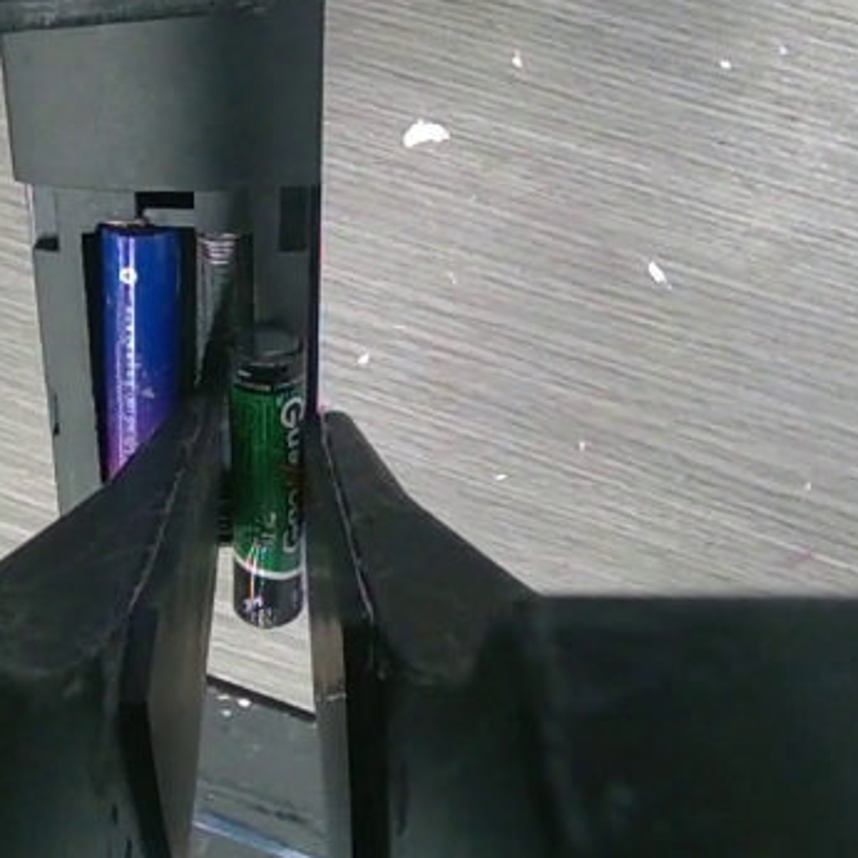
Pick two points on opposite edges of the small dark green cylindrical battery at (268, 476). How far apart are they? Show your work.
Physical size ≈ 4.2 cm
Endpoints: (268, 329), (268, 627)
Size in the image = 627 − 329 = 298 px
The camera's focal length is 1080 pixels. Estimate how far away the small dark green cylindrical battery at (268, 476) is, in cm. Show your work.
Distance = focal length × physical size ÷ size in the image = 1080 × 4.2 ÷ 298 = 15.2 cm
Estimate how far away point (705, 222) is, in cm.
25.1
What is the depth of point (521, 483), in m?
0.292
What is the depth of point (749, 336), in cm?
26.0
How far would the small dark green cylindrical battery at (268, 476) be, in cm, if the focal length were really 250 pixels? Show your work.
Distance = focal length × physical size ÷ size in the image = 250 × 4.2 ÷ 298 = 3.5 cm
